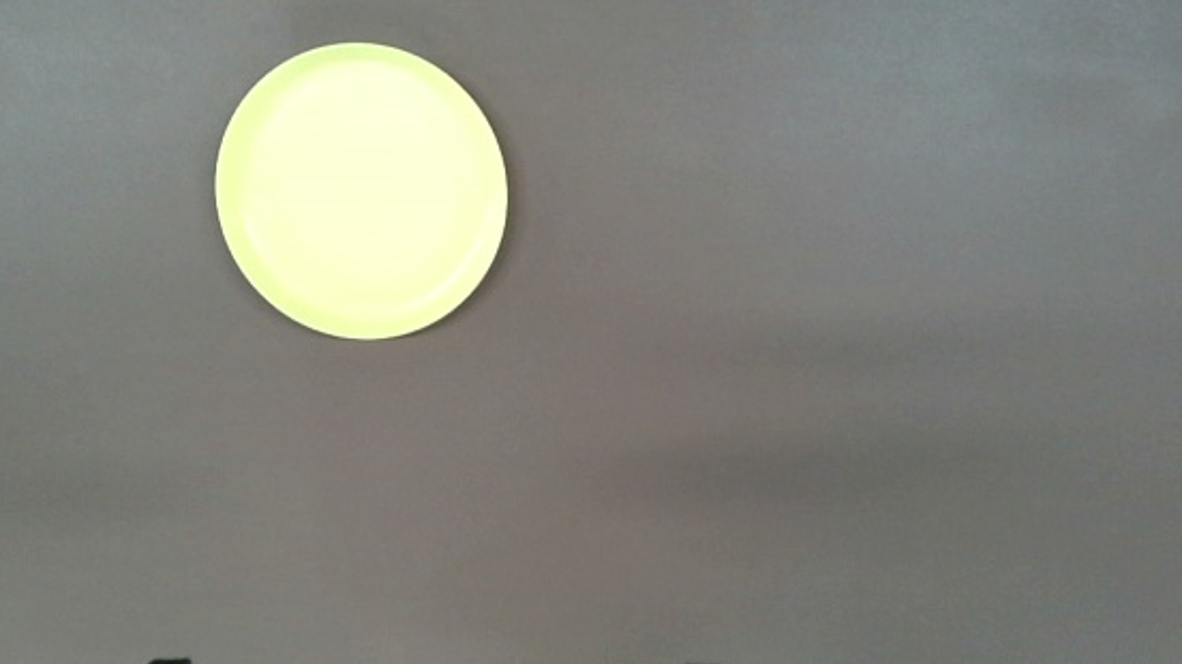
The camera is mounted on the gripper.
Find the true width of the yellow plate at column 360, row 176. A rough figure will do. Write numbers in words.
one hundred eighty-six millimetres
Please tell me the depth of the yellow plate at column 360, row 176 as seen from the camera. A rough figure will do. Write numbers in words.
five hundred thirty-nine millimetres
